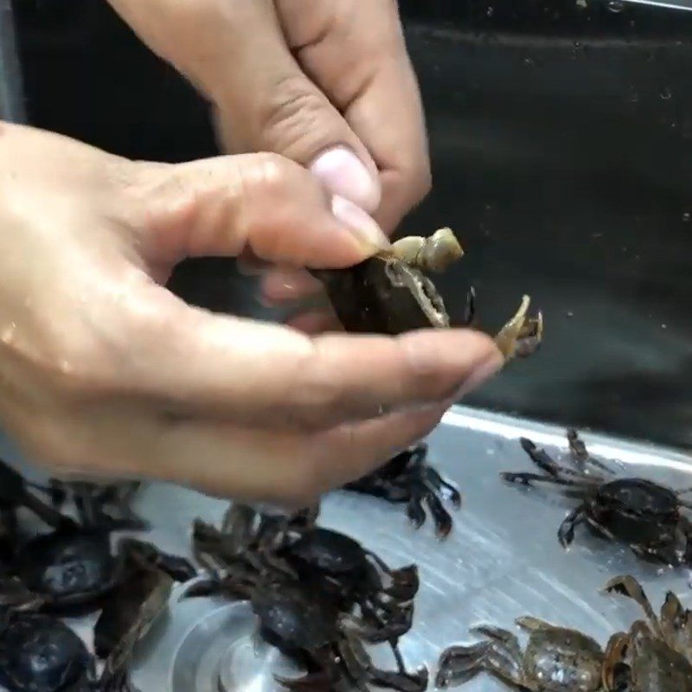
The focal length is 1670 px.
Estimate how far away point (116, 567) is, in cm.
53.2
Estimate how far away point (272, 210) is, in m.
0.34
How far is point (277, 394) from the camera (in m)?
0.31
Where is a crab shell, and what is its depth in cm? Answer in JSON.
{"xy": [384, 297], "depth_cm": 35.5}
